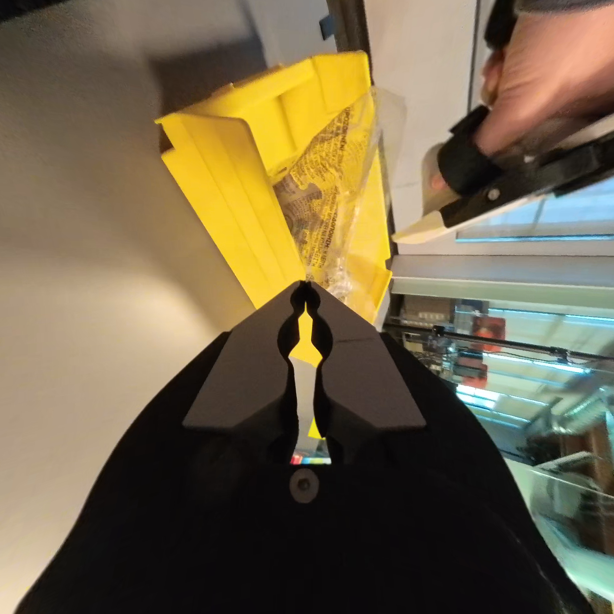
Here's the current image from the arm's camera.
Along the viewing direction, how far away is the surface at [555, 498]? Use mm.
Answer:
4236 mm
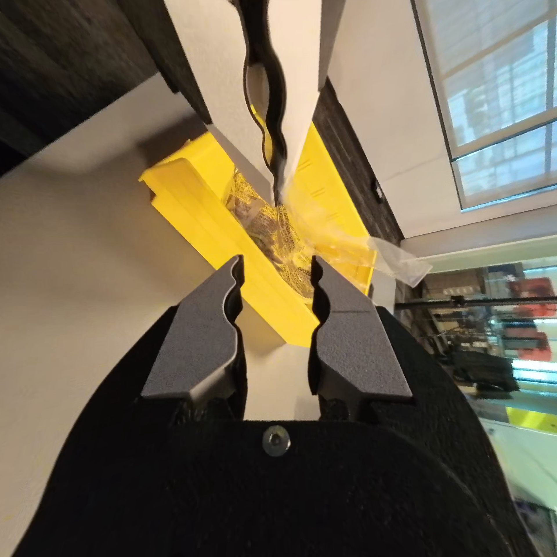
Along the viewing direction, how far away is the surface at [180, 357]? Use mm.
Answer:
73 mm
